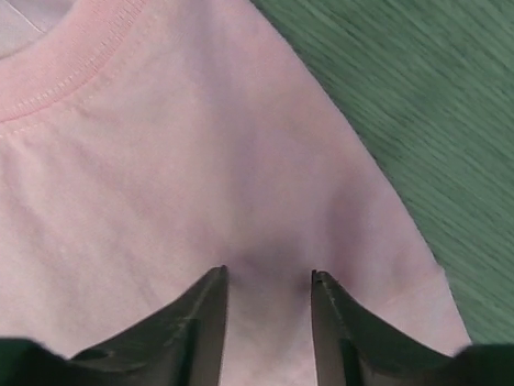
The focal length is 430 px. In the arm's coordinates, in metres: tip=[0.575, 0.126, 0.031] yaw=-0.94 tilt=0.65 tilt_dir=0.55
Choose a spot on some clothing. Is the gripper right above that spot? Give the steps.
Clothing: at (149, 143)
Spot straight below the gripper: (266, 272)
Offset right in the image ≈ -0.039 m
Offset up in the image ≈ 0.046 m
Image right, in the arm's axes = (cos(yaw), sin(yaw)) = (cos(-0.94), sin(-0.94)) = (0.590, -0.808)
Image up, in the arm's axes = (-sin(yaw), cos(yaw)) = (0.808, 0.590)
Move = offset right * image right + offset up * image up = -0.039 * (0.590, -0.808) + 0.046 * (0.808, 0.590) = (0.014, 0.059) m
Goal = tip + move = (0.575, 0.126) + (0.014, 0.059) = (0.589, 0.185) m
Distance to move = sqrt(0.014^2 + 0.059^2) = 0.061 m
Lined up (within 0.02 m)? 0.061 >= 0.02, so no
